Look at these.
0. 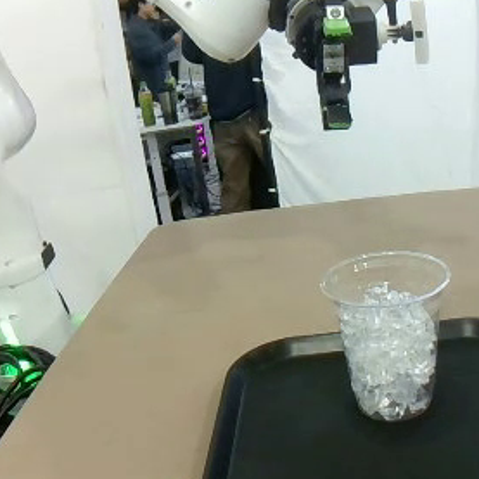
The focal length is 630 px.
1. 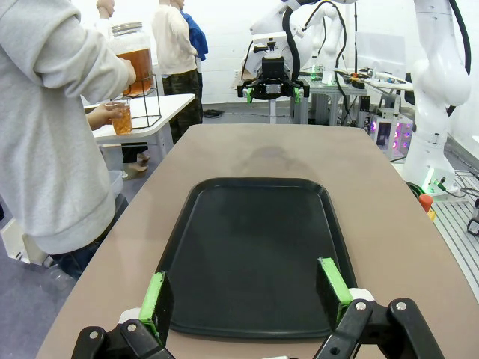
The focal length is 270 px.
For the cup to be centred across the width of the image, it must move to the right.
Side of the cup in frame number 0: right.
